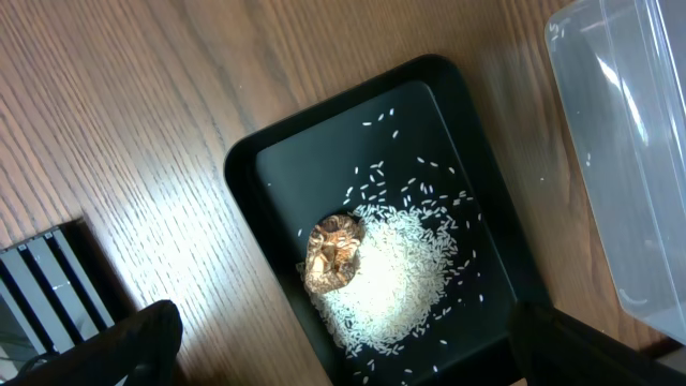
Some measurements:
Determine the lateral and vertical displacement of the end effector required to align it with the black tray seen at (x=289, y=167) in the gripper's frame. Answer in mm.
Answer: 45 millimeters left, 34 millimeters down
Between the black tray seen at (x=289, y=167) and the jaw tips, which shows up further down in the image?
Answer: the jaw tips
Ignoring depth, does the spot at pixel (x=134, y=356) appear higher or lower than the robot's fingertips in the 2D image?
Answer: lower
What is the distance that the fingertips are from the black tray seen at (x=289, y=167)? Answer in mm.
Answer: 202 millimeters
